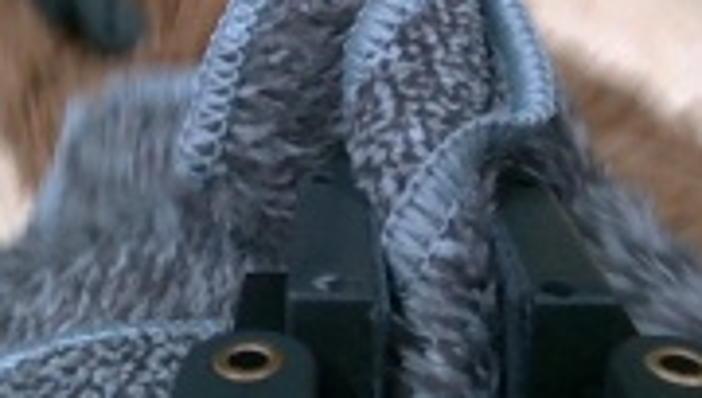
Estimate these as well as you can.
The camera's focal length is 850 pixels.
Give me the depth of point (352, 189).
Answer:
I'd say 4 in.
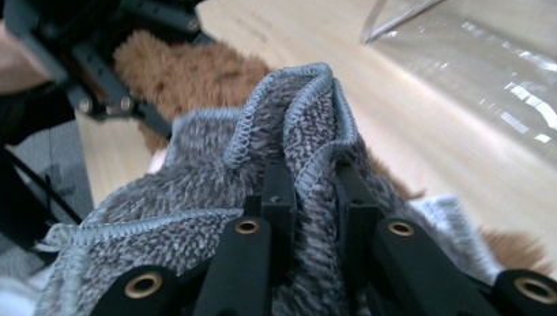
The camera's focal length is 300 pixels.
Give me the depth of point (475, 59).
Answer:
I'd say 12 in.
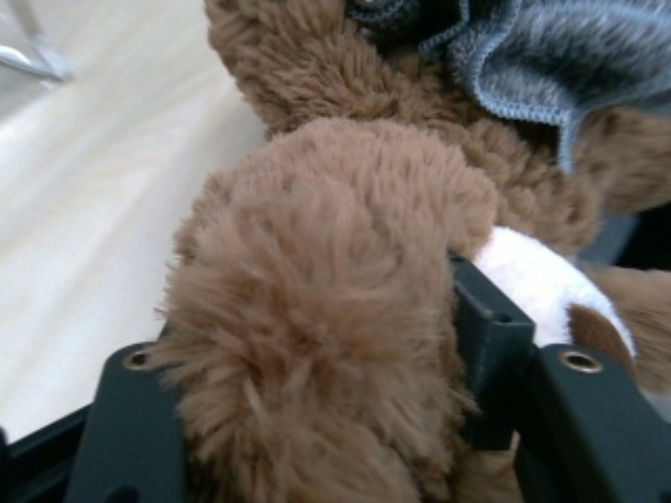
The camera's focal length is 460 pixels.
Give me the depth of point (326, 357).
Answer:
I'd say 3 in.
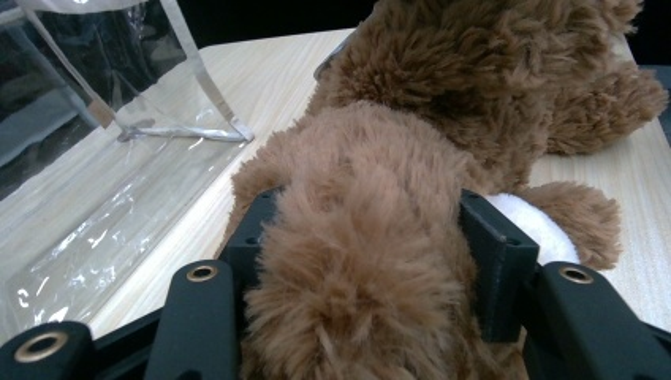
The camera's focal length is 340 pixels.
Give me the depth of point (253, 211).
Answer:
I'd say 3 in.
